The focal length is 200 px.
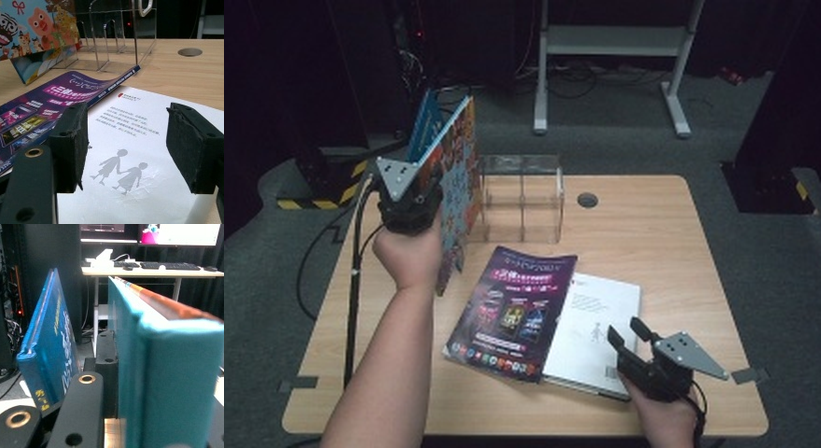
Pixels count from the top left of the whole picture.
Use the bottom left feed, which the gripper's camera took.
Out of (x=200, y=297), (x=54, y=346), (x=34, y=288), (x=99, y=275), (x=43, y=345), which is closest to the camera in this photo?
(x=43, y=345)

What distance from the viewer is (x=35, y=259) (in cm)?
159.5

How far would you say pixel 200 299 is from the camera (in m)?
2.269

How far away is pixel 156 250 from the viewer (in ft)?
6.158

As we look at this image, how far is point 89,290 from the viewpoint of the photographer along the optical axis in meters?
1.854

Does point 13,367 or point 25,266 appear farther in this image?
point 25,266

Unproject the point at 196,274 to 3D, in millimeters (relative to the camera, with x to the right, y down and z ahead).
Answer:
(582, -422, 1418)

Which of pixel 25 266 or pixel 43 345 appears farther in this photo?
pixel 25 266

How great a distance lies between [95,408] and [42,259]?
171.1cm

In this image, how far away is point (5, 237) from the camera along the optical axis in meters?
1.540

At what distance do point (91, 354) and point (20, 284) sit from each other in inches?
33.91

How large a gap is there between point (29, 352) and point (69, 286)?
4.976 feet

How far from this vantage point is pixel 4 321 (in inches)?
51.93

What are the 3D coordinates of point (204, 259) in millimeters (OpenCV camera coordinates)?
(925, -767, 2072)

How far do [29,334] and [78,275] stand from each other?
1424 millimetres

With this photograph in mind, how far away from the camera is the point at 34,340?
0.307ft

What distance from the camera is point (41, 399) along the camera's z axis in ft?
0.273

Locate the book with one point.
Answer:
(172,378)
